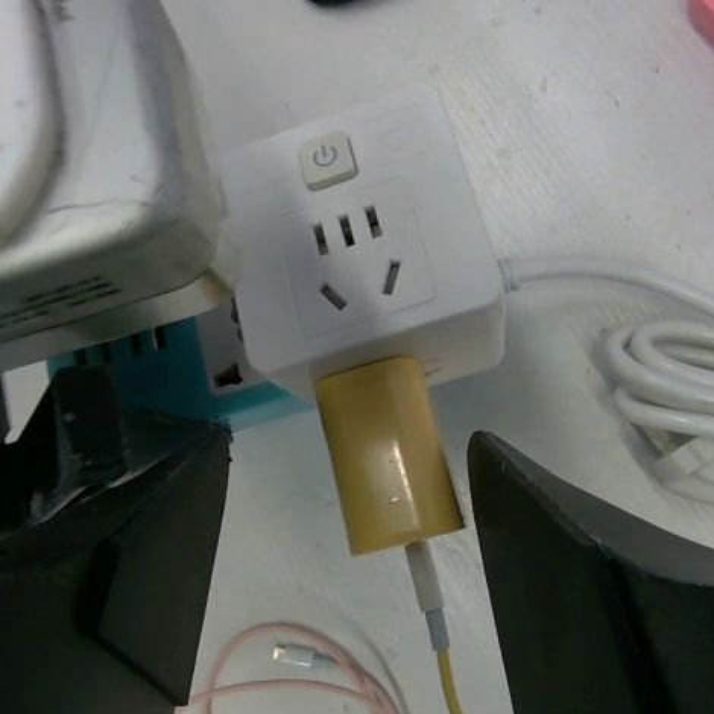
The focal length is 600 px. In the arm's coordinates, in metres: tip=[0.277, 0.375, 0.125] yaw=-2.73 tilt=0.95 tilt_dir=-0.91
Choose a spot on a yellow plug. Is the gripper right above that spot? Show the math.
Yellow plug: pixel (395, 489)
Going straight down, the gripper lands at: (346, 445)
Error right in the picture ≈ 0.015 m
Error up in the picture ≈ -0.009 m
Picture right, in the arm's axes = (cos(yaw), sin(yaw)) = (cos(-2.73), sin(-2.73)) = (-0.916, -0.400)
Picture up, in the arm's axes = (-sin(yaw), cos(yaw)) = (0.400, -0.916)
Move = error right × picture right + error up × picture up = 0.015 × (-0.916, -0.400) + (-0.009) × (0.400, -0.916) = (-0.017, 0.002) m
Goal = tip + move = (0.277, 0.375) + (-0.017, 0.002) = (0.260, 0.377) m
Distance to move = √((-0.017)² + 0.002²) = 0.017 m
Lined up (within 0.02 m)? 0.017 < 0.02, so yes
